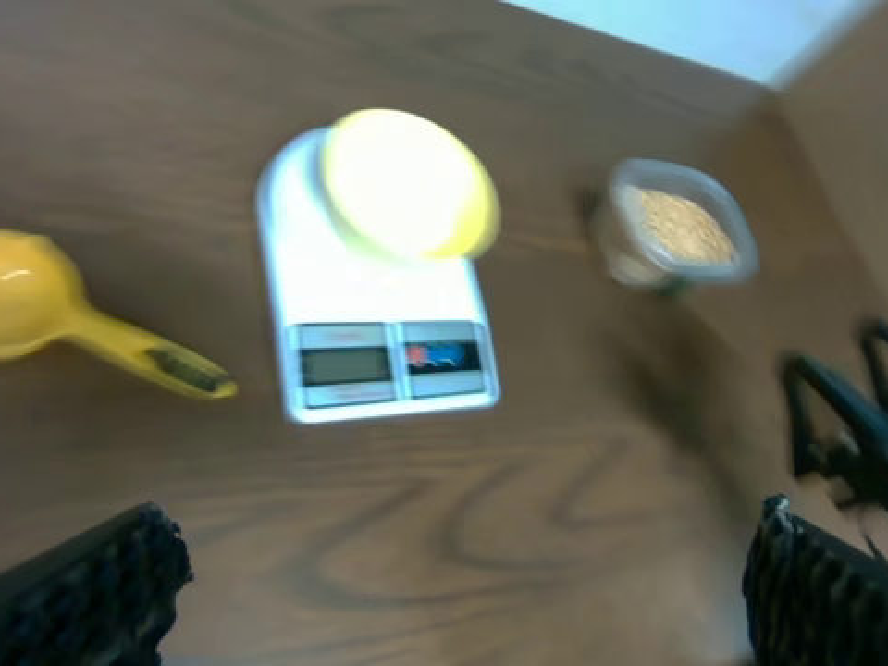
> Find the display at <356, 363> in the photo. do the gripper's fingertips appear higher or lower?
Lower.
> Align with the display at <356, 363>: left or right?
Left.
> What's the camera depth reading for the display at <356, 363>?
39.3 centimeters.
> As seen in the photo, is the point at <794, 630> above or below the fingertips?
Below.
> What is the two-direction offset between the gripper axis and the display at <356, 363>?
Left by 7.4 centimeters / down by 11.9 centimeters.
